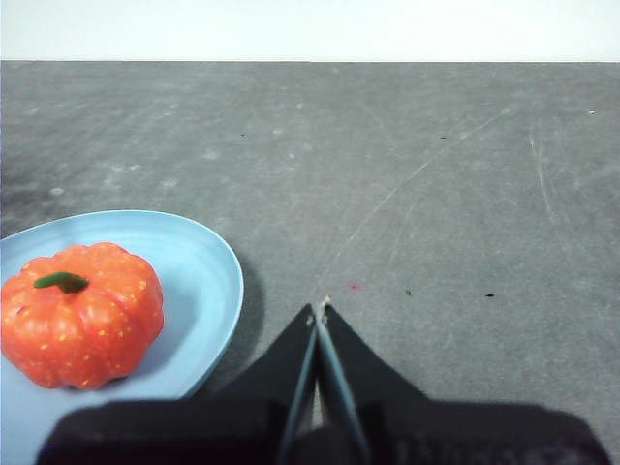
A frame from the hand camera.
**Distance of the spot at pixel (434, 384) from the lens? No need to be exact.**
I'd say 24 cm.

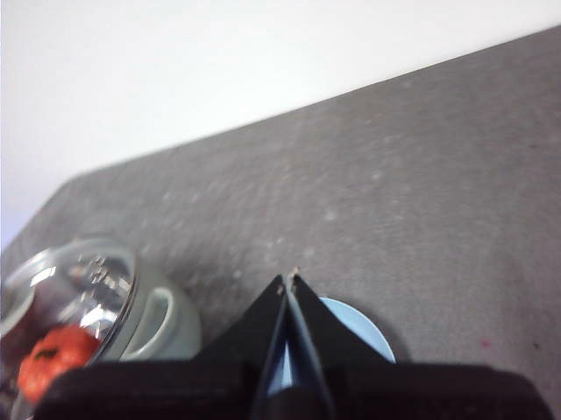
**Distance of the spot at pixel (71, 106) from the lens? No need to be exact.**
I'd say 88 cm.

